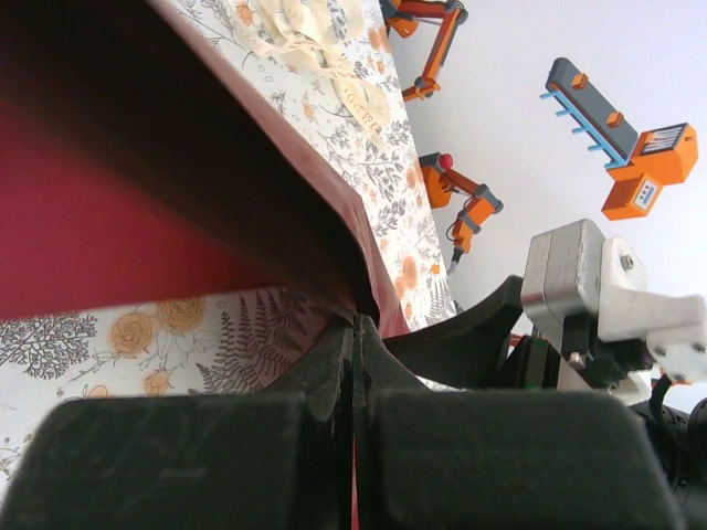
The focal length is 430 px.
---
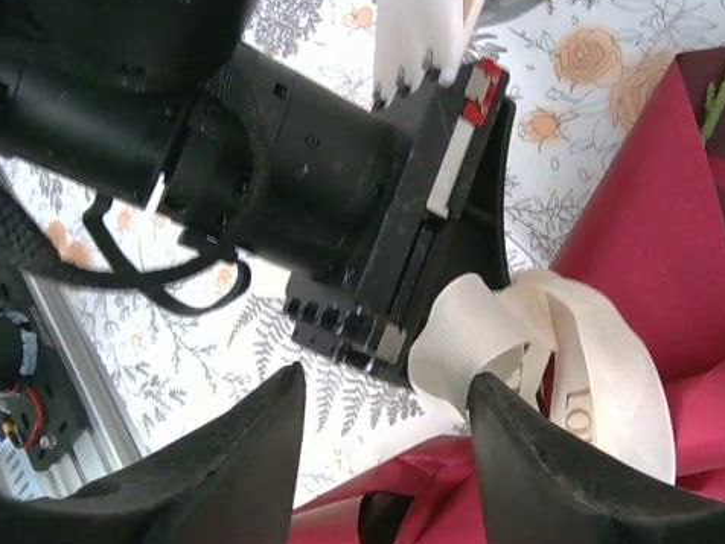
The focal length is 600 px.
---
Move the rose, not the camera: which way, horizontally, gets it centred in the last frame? left
